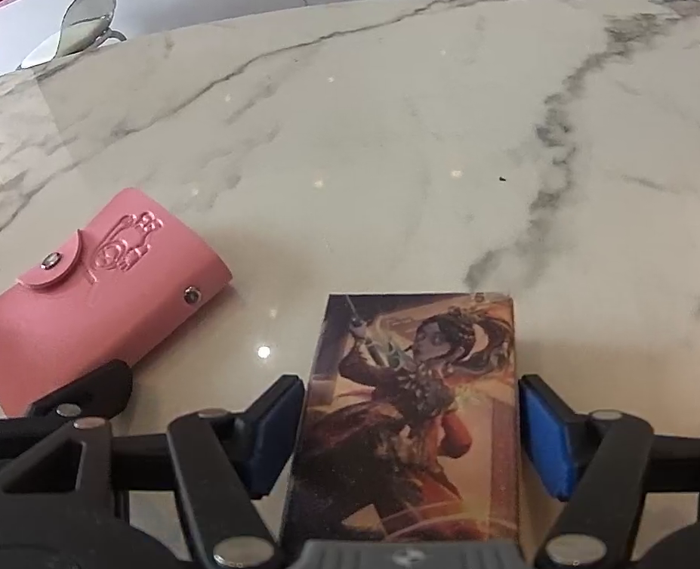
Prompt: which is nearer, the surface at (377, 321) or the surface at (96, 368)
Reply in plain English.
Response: Of the two, the surface at (377, 321) and the surface at (96, 368), the one nearest the camera is the surface at (377, 321).

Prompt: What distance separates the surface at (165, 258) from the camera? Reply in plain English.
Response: Measured from the camera, the surface at (165, 258) is 0.206 m away.

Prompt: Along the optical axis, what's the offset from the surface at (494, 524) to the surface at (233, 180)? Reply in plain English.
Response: Taking the surface at (494, 524) as the reference, the surface at (233, 180) is farther away by 0.167 m.

